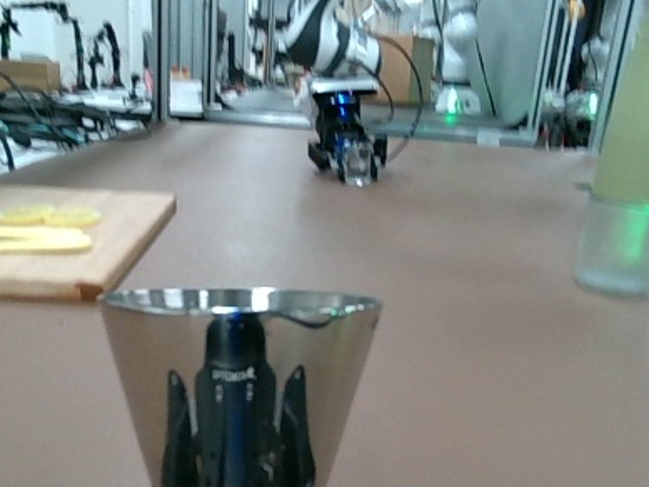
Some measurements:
The distance from the camera to the point at (204, 230) is 69.9 centimetres.
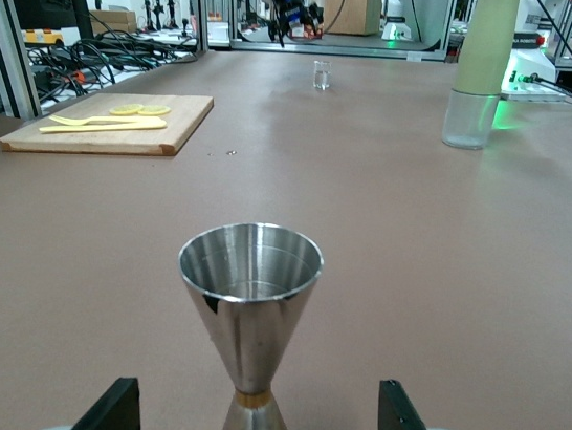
The distance from the camera to the point at (24, 147) is 55.4 centimetres.
